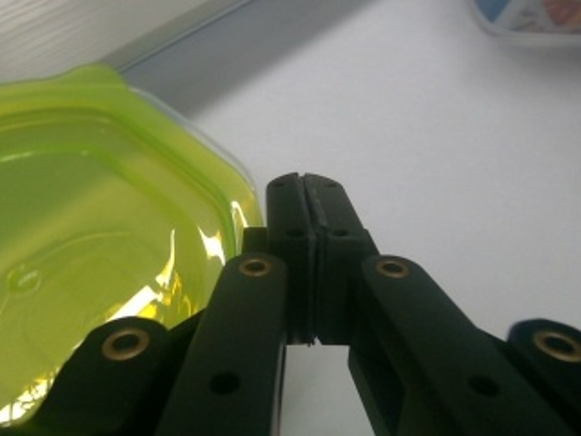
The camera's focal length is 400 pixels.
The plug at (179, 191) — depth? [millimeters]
I can't see the plug here.
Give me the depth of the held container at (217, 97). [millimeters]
I don't see any held container in this image.
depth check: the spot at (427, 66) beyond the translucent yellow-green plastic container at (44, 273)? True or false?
True
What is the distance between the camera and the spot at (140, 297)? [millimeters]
Relative to the camera, the spot at (140, 297) sits at a depth of 137 mm.
